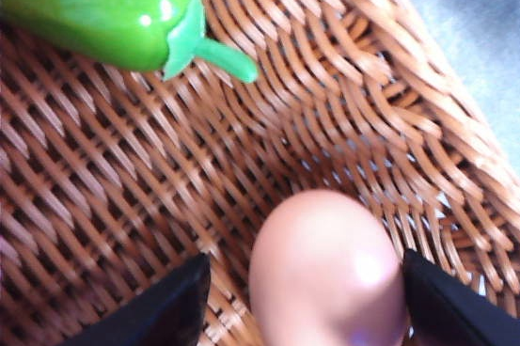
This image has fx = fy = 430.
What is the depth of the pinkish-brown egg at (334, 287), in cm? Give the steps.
Physical size ≈ 4.0 cm
Opposite edges: (250, 298), (401, 280)
Size in the image = √((401 − 250)² + (298 − 280)²) = 152 px
Distance from the camera = focal length × physical size ÷ size in the image = 430 × 4.0 ÷ 152 = 11.3 cm
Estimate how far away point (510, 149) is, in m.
0.20
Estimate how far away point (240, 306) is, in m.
0.14
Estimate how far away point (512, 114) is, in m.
0.20
